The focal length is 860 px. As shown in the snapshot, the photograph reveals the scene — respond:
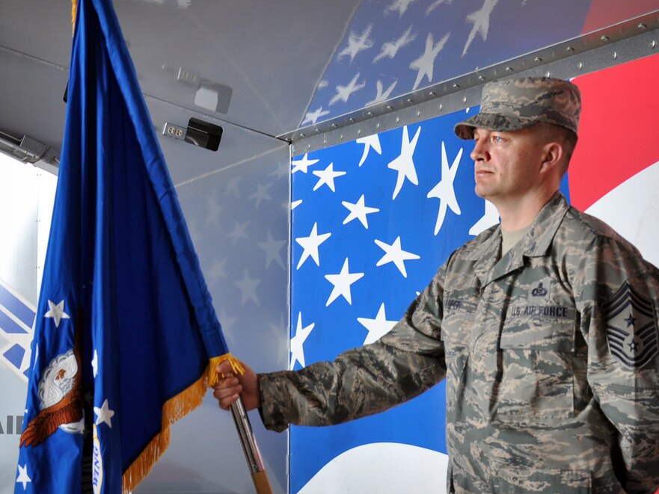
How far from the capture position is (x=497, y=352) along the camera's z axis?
1913 mm

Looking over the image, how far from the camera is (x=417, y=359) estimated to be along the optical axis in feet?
7.34

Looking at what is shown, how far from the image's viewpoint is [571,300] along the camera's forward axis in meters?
1.82

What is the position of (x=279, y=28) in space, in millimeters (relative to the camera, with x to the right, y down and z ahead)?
(-175, -762, 3004)

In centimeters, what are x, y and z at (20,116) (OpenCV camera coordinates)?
(-109, -46, 304)

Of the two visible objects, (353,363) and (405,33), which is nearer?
(353,363)

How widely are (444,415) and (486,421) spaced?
120cm

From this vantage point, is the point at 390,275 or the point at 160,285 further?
the point at 390,275

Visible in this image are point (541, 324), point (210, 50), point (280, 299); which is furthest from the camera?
point (280, 299)

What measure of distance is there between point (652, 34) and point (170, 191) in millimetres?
1471

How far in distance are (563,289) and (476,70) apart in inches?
51.8

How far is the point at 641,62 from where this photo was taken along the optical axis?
2527mm

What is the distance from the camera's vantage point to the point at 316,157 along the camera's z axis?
12.4 feet

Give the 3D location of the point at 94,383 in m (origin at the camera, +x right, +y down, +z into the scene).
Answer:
(-0.51, 0.30, 1.87)

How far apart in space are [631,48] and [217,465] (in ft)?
7.34

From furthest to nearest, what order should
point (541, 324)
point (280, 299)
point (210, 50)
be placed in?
1. point (280, 299)
2. point (210, 50)
3. point (541, 324)

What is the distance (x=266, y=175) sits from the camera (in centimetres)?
383

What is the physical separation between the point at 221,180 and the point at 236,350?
72cm

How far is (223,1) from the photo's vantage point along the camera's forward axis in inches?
111

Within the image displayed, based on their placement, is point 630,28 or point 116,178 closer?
point 116,178

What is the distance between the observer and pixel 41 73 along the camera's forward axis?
3.09m

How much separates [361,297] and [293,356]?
51 centimetres

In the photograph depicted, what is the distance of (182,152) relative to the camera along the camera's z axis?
3.51 metres
